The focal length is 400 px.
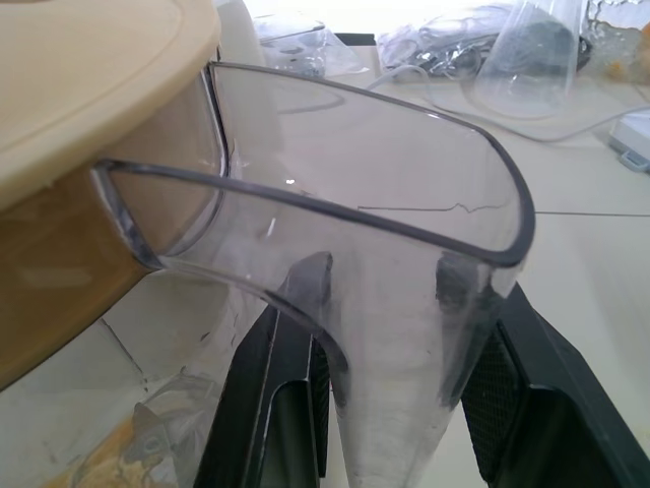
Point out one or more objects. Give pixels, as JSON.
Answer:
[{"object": "clear side handle", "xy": [405, 334]}]

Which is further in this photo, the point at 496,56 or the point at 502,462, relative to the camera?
the point at 496,56

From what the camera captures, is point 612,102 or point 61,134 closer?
point 61,134

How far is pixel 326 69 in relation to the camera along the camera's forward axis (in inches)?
19.46

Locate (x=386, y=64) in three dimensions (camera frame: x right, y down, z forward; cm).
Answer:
(8.3, -22.1, 49.0)

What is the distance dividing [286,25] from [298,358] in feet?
1.680

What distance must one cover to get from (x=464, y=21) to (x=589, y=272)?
35.5 cm

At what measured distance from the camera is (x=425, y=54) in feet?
1.566

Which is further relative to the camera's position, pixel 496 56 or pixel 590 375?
pixel 496 56

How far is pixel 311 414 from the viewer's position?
6.5 cm

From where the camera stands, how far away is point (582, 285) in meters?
0.247

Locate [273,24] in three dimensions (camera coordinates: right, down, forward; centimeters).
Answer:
(-5.7, -27.0, 48.8)

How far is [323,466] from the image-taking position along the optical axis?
2.97 inches

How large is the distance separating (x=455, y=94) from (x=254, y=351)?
442 millimetres

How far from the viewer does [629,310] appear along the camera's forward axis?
23.3 centimetres

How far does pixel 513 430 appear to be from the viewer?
61 mm

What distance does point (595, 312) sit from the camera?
0.233m

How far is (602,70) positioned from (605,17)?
0.058 m
